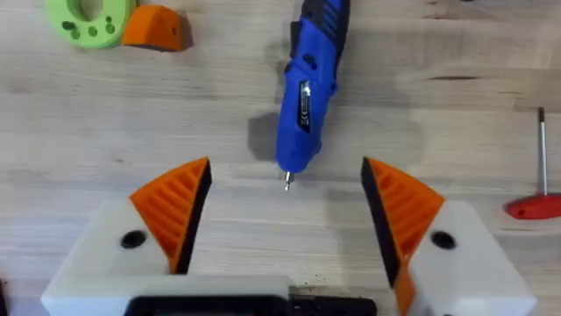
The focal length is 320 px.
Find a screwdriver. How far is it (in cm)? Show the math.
Location: (318, 32)
Endpoints: (285, 90), (331, 97)
Span in pixels = sqrt((331 - 285)**2 + (97 - 90)**2) = 47 px
Actual span ~ 4.6 cm
Distance from the camera = focal length * actual span / span in pixels = 320 * 4.6 / 47 = 31.3 cm
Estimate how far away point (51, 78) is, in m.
0.360
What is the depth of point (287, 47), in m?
0.342
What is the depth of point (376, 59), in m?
0.341
